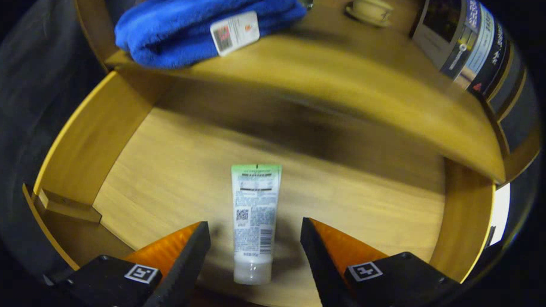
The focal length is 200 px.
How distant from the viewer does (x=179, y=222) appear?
0.690ft

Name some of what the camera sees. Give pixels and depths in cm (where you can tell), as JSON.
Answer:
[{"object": "countertop", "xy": [348, 81], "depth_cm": 15.1}, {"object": "pale lidded cup", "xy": [370, 7]}, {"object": "white squeeze tube", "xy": [255, 218]}, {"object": "folded blue towel", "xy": [204, 21], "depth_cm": 11.7}, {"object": "book", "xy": [461, 39]}, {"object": "drawer", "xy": [108, 123], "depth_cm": 20.6}]

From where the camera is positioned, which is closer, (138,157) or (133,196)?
(133,196)

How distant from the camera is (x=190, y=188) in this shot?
0.233 metres

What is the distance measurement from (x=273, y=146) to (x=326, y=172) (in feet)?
0.271

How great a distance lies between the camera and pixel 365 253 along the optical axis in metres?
0.092

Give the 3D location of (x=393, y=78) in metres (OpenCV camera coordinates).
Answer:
(0.129, -0.089, 0.163)

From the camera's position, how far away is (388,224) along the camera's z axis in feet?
0.720

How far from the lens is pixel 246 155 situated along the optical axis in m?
0.261

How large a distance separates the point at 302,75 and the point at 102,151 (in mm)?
292

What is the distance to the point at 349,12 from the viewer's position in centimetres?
25.1

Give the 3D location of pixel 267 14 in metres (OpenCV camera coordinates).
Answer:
(-0.002, -0.160, 0.150)

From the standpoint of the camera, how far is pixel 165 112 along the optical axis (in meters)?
0.290

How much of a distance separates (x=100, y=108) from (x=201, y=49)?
17.9 cm

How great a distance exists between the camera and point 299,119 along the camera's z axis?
0.970 ft

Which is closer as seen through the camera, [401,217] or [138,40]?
[138,40]

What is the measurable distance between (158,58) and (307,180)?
224mm

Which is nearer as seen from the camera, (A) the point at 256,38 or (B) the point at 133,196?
(A) the point at 256,38
